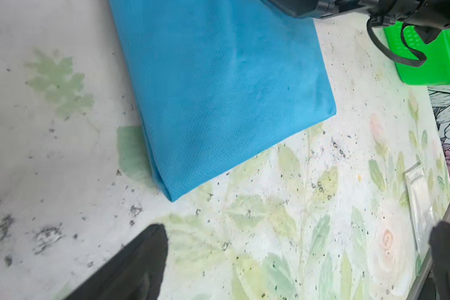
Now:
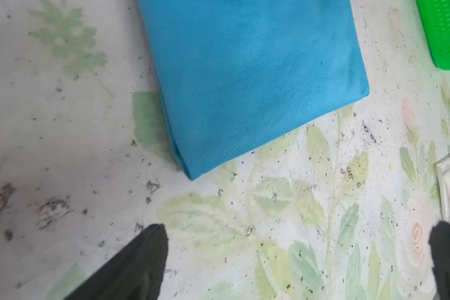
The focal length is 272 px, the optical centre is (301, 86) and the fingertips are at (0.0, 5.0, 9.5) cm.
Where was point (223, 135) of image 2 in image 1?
[201, 158]
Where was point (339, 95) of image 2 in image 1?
[307, 116]
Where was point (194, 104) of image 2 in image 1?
[172, 135]
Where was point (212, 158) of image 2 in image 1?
[191, 180]
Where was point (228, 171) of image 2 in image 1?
[205, 192]
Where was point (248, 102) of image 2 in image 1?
[223, 127]
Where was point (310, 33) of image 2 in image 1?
[278, 62]
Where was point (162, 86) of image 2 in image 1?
[144, 119]
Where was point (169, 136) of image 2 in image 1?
[151, 163]
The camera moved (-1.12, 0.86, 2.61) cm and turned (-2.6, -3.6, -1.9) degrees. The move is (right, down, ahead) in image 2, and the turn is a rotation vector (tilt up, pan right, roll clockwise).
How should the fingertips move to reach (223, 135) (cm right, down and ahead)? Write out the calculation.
Same point in image 1: (201, 158)
Lens distortion: small
Without the rotation = (201, 158) rotated by (2.6, 3.6, 1.9) degrees = (219, 141)
Parallax in y = 141 - 135 = 6 px, too small to triangulate
Estimated depth: about 15.1 cm
Right of the camera: about -4.3 cm
Down from the camera: about 2.5 cm
Offset = (right, down, depth) - fingertips = (-4.3, 2.5, 15.1) - (0.0, 5.0, 9.5) = (-4.3, -2.5, 5.6) cm
Would closing now pinch that exact spot? no
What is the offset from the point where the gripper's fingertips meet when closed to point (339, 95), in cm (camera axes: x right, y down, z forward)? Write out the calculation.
Same point in image 1: (307, 116)
Lens distortion: small
Without the rotation = (307, 116) rotated by (2.6, 3.6, 1.9) degrees = (323, 104)
Parallax in x = 323 - 339 = -16 px
Pixels from centre = 323 - 301 = 22 px
Depth = (focal length * move right - pixels from centre * move ahead) / parallax = (272 * (-1.12) - 22 * 2.61) / (-16) = (-304.64 - 57.42) / (-16) = -362.06 / (-16) = 22.6 cm
Right of the camera = (x - centre x) * depth / focal length = (339 - 301) * 22.6 / 272 = 3.2 cm
Down from the camera = (y - centre y) * depth / focal length = (95 - 86) * 22.6 / 272 = 0.7 cm
Offset = (right, down, depth) - fingertips = (3.2, 0.7, 22.6) - (0.0, 5.0, 9.5) = (3.2, -4.3, 13.1) cm
Would closing now pinch that exact spot? no
